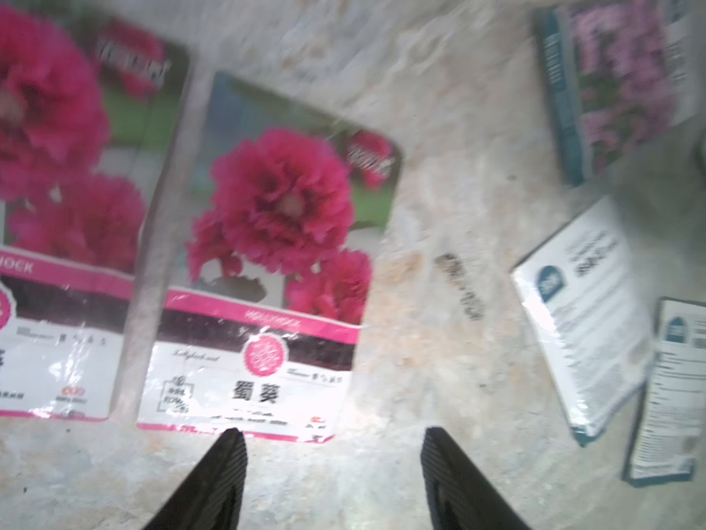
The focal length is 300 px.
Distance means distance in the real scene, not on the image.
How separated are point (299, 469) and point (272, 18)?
0.788 ft

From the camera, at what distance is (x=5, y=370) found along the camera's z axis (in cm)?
12.2

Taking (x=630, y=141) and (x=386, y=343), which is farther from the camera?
(x=630, y=141)

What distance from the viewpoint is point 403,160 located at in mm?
186

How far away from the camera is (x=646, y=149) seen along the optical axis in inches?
10.43

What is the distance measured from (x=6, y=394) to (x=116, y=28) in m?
0.163

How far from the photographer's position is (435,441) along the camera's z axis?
3.41 inches

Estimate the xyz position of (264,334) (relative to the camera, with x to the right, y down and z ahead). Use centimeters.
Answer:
(-5.1, 3.7, 16.4)

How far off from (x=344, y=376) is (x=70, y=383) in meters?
0.140

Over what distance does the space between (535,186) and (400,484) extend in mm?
220

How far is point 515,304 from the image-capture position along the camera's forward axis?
0.227 meters

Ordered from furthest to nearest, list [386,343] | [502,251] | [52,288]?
[502,251]
[386,343]
[52,288]

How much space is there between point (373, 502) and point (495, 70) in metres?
0.283

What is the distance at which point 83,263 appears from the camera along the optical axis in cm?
12.9

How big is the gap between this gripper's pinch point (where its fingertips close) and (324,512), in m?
0.138

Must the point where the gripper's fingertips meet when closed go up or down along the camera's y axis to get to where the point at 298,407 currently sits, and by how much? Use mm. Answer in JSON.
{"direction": "down", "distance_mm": 28}

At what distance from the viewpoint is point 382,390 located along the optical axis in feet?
0.638

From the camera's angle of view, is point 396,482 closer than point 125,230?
No

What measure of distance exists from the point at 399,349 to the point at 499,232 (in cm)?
10.4

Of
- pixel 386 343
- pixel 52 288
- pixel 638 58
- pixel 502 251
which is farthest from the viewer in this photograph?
pixel 638 58

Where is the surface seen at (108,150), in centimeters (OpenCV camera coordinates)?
(-11.2, -4.9, 12.9)

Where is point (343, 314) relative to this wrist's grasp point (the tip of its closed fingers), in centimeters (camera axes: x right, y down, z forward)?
(0.0, -2.4, 8.3)

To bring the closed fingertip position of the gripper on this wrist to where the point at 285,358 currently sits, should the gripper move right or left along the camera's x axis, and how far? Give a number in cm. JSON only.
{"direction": "left", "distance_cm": 3.3}

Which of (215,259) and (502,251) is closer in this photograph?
(215,259)

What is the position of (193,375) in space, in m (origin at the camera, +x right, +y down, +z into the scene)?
(-0.086, 0.055, 0.152)

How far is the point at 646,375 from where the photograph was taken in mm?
295

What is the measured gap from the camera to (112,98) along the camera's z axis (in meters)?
0.128
